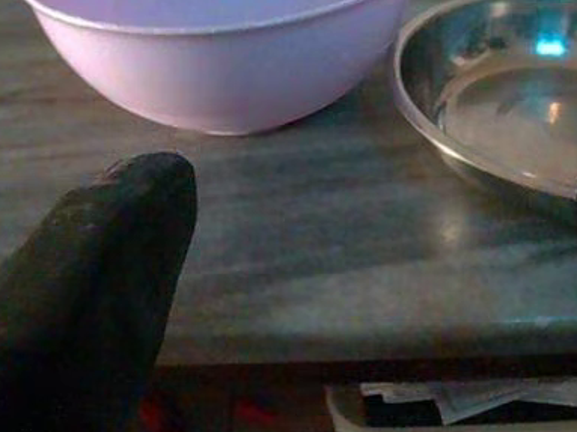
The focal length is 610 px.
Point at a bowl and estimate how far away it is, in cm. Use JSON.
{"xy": [217, 2], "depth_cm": 28.2}
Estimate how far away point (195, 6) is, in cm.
27.8
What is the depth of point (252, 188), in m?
0.217
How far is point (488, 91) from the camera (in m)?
0.250
